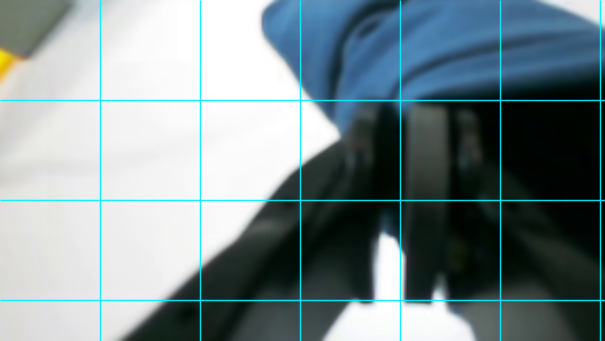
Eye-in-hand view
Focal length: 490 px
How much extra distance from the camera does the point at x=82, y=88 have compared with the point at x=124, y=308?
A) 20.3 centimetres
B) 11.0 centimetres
A)

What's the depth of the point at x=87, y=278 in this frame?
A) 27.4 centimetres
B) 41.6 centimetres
B)

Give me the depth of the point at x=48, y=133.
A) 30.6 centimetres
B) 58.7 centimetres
B)

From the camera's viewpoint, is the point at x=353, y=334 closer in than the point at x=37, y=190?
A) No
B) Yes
B)

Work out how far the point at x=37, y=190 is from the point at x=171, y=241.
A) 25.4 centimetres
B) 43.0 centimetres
A)

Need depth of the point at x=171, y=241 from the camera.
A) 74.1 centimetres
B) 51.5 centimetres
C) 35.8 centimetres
C)

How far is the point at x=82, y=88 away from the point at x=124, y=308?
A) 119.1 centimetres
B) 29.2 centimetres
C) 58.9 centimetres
B)

